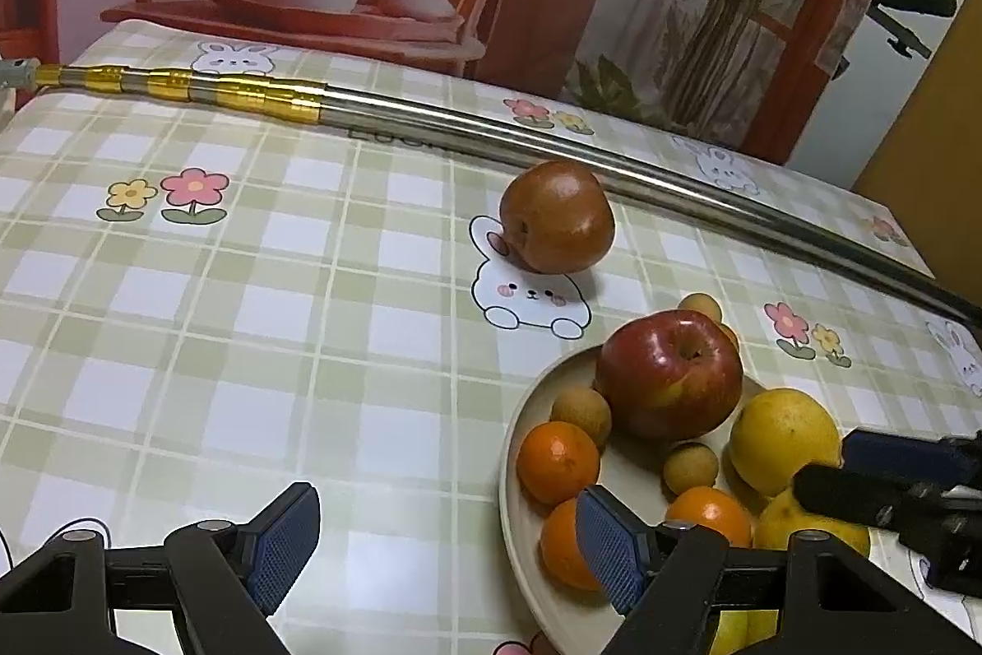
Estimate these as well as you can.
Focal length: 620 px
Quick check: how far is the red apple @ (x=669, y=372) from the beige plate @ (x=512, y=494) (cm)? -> approx. 8.5 centimeters
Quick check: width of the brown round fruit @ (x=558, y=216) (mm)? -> approx. 65 millimeters
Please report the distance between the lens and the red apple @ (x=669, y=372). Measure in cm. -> approx. 25.4 centimeters
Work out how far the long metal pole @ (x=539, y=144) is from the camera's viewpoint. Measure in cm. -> approx. 42.3 centimeters
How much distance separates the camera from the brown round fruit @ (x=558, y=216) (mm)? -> approx. 329 millimeters
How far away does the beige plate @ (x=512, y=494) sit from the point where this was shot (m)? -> approx. 0.244 meters
